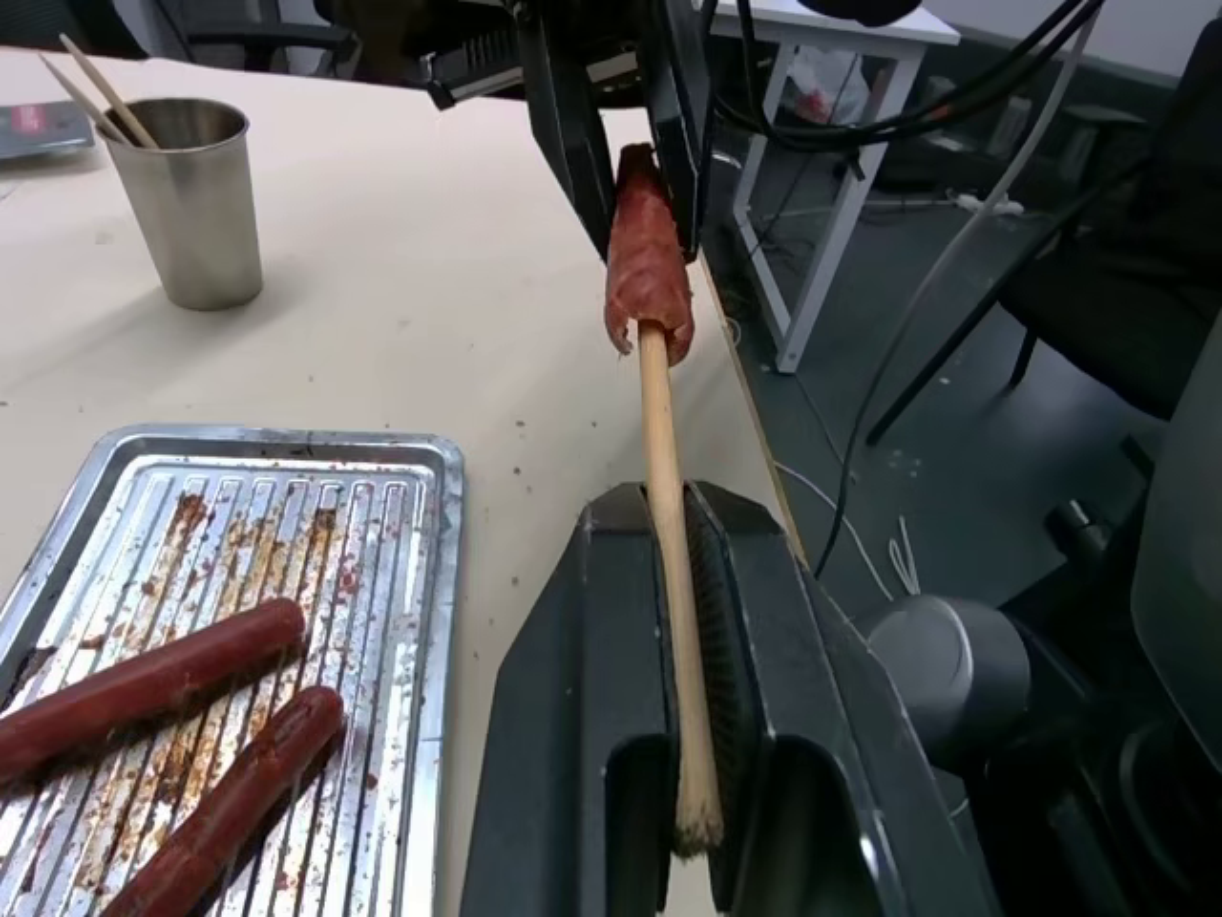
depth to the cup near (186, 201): 34.4 centimeters
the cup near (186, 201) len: 9.9 centimeters
